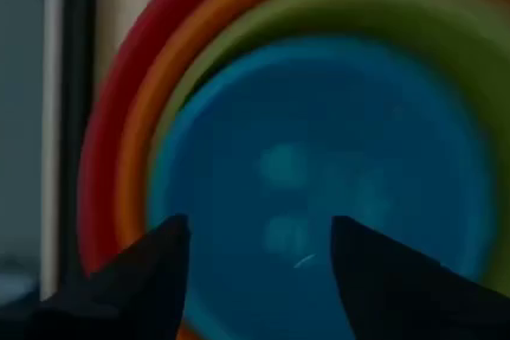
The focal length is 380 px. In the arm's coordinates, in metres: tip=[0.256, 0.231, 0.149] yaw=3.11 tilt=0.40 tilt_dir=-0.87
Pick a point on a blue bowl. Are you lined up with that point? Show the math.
Blue bowl: pixel (328, 187)
Going straight down, the gripper lands at: (304, 193)
Error right in the image ≈ 0.012 m
Error up in the image ≈ 0.002 m
Image right, in the arm's axes = (cos(yaw), sin(yaw)) = (cos(3.11), sin(3.11)) = (-1.000, 0.032)
Image up, in the arm's axes = (-sin(yaw), cos(yaw)) = (-0.032, -1.000)
Move = error right · image right + error up · image up = 0.012 · (-1.000, 0.032) + 0.002 · (-0.032, -1.000) = (-0.012, -0.002) m
New position = tip + move = (0.256, 0.231) + (-0.012, -0.002) = (0.244, 0.229) m
Distance to move = √((-0.012)² + (-0.002)²) = 0.012 m
Lined up (within 0.02 m)? 0.012 < 0.02, so yes
